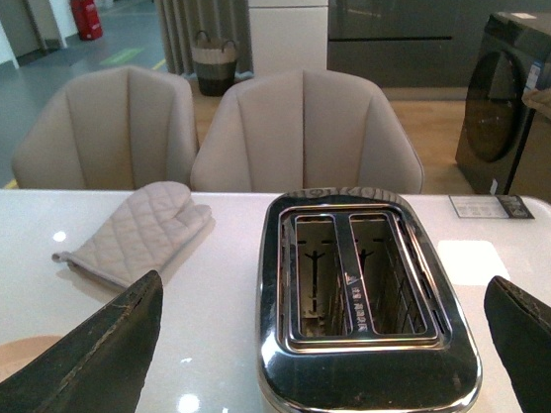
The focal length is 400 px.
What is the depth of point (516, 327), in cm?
8.7
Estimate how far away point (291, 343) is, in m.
0.27
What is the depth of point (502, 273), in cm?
60.0
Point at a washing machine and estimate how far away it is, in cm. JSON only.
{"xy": [546, 51], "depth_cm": 152.9}
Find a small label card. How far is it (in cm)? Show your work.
Location: (470, 205)
Endpoints: (454, 206), (526, 206)
Apparent size = 526 - 454 = 72 px
Real size ≈ 13.6 cm
Depth = focal length · real size / apparent size = 400 · 13.6 / 72 = 75.6 cm
